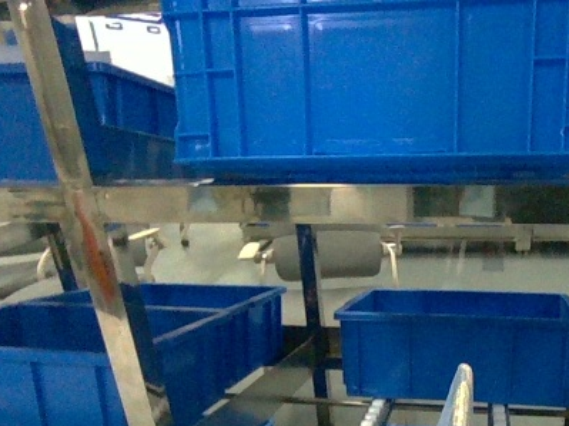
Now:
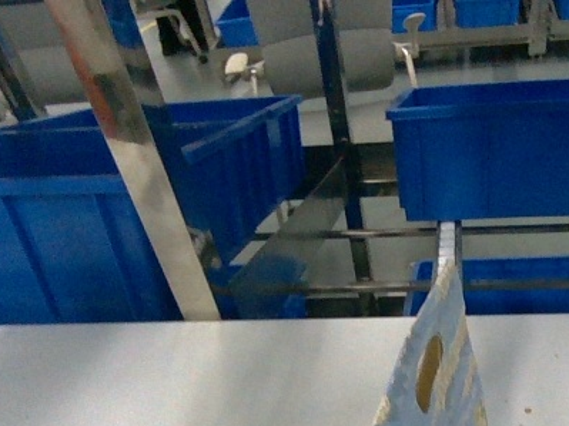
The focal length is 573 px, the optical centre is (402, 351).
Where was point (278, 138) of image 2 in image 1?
[260, 320]
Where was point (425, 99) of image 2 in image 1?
[378, 300]
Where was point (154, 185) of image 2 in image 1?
[129, 370]
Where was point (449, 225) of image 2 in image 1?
[379, 402]
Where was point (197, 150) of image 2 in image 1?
[180, 335]
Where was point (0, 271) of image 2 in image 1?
[16, 412]
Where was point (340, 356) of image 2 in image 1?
out of view
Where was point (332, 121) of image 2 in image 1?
[308, 307]
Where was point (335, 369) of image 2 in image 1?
out of view
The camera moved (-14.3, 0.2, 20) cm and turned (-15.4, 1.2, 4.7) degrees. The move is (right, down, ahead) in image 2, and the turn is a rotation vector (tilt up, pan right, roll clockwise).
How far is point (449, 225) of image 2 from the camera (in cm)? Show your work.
Match in image 1: (379, 402)
Lens distortion: small
Corrected for the turn = (379, 402) rotated by (15.4, -1.2, -4.7) degrees = (364, 249)
Shift in x = 364 - 449 = -85 px
Pixels from centre = 364 - 402 = -38 px
Depth = (focal length * move right - pixels from centre * move ahead) / shift = (573 * (-14.3) - (-38) * 20) / (-85) = (-8193.9 - (-760)) / (-85) = -7433.9 / (-85) = 87.5 cm
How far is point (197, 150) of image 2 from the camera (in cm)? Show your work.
Match in image 1: (180, 335)
Lens distortion: small
Corrected for the turn = (180, 335) rotated by (15.4, -1.2, -4.7) degrees = (149, 195)
Shift in x = 149 - 197 = -48 px
Pixels from centre = 149 - 402 = -253 px
Depth = (focal length * move right - pixels from centre * move ahead) / shift = (573 * (-14.3) - (-253) * 20) / (-48) = (-8193.9 - (-5060)) / (-48) = -3133.9 / (-48) = 65.3 cm
